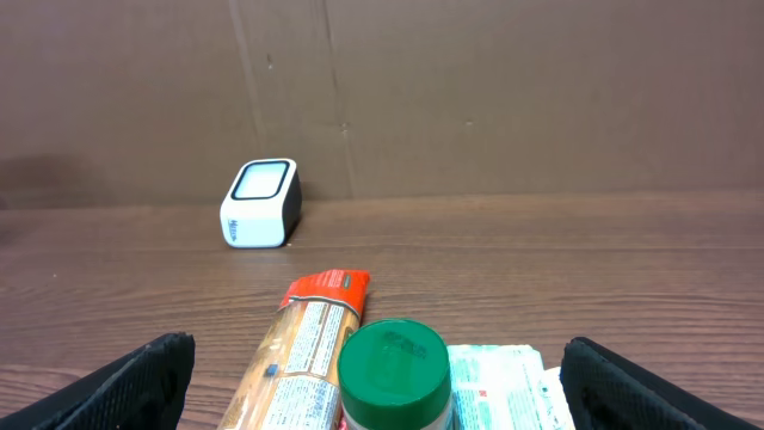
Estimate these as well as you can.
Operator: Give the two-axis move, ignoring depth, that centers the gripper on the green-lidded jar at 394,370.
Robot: 0.008 meters right; 0.097 meters down
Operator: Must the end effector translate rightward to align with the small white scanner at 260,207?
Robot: no
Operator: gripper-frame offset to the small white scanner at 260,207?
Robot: 0.158 meters left; 0.133 meters down; 0.394 meters forward
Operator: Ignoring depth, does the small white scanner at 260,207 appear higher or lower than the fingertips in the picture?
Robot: higher
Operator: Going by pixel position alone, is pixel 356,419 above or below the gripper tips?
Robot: below
